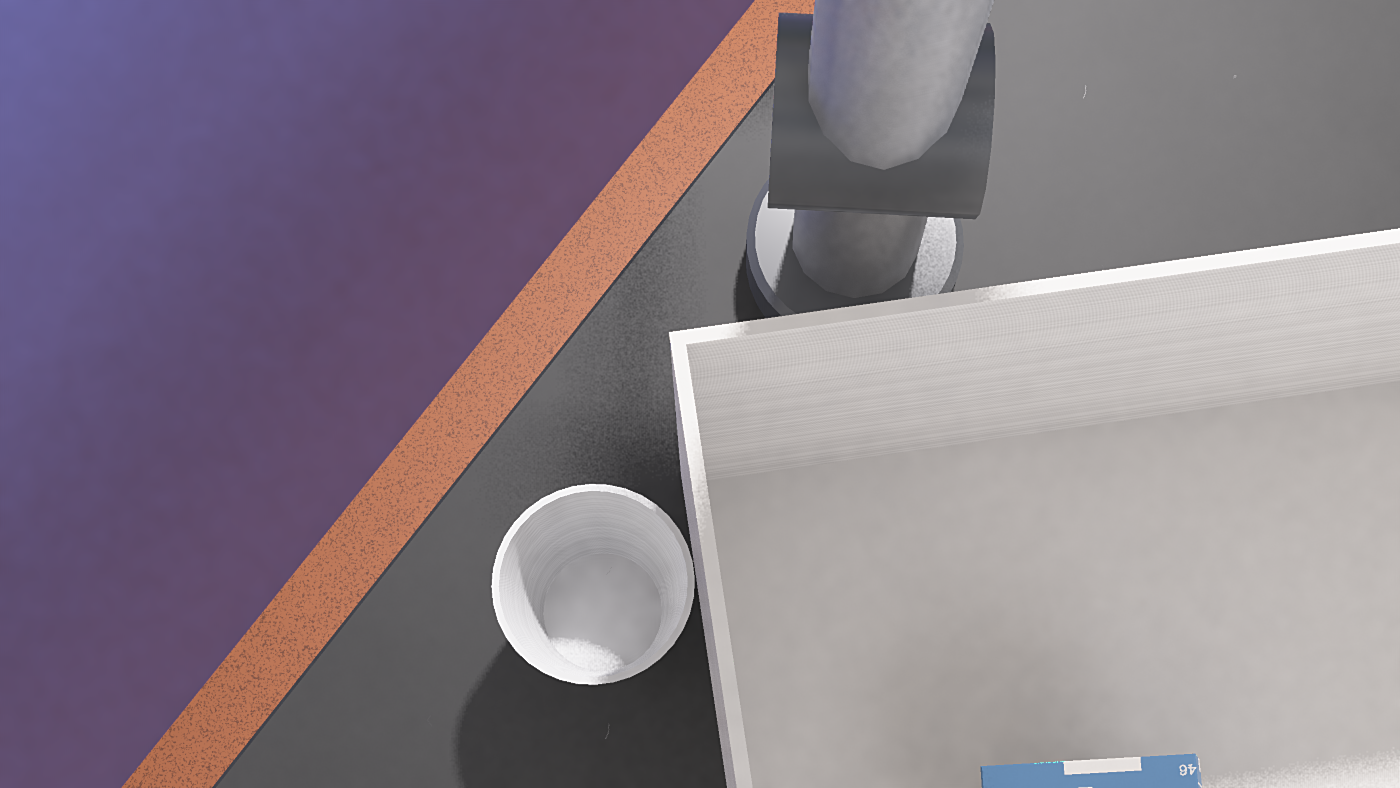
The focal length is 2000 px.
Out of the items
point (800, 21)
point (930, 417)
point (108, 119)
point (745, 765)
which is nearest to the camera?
point (745, 765)

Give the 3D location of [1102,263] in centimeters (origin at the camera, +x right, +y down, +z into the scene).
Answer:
(19.5, -6.3, 96.7)

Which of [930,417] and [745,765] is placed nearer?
[745,765]

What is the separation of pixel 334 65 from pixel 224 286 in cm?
15.1

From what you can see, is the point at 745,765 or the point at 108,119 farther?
the point at 108,119

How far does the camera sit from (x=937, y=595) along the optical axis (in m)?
0.920

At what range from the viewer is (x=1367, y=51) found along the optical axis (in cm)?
99.6

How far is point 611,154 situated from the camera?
65.68 inches

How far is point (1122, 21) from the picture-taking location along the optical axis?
1002 millimetres

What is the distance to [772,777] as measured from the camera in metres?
0.898

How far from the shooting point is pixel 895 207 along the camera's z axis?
0.790 meters

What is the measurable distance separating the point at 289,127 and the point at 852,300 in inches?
14.52

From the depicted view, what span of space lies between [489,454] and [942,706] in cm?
24.1

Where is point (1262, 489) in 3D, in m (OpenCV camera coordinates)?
(0.262, 0.045, 0.932)

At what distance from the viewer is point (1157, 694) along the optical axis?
907mm

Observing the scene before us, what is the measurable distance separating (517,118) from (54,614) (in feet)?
1.523

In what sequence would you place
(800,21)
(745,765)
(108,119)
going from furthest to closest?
(108,119)
(800,21)
(745,765)

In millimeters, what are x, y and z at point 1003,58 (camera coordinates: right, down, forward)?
(151, -167, 997)

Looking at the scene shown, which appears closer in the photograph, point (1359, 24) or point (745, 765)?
point (745, 765)

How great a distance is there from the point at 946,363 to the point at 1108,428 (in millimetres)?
169

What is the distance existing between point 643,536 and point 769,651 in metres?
0.082

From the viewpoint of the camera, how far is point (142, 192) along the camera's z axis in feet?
3.329

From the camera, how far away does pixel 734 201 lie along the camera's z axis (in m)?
0.978
